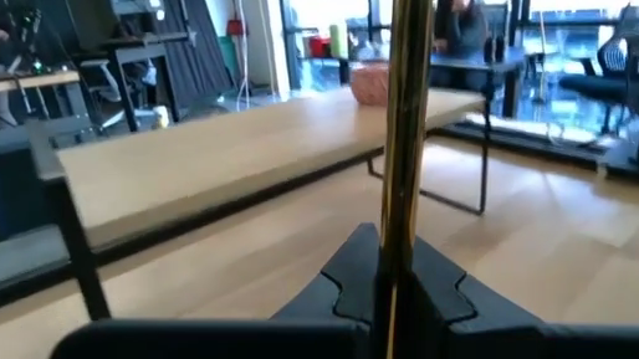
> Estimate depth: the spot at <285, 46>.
Seen from the camera, the spot at <285, 46> lies at a depth of 5.00 m.
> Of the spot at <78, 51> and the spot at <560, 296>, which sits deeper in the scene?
For the spot at <78, 51> versus the spot at <560, 296>, the deeper object is the spot at <78, 51>.
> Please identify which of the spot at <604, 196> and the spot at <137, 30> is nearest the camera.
Looking at the spot at <604, 196> and the spot at <137, 30>, the camera sits closer to the spot at <604, 196>.
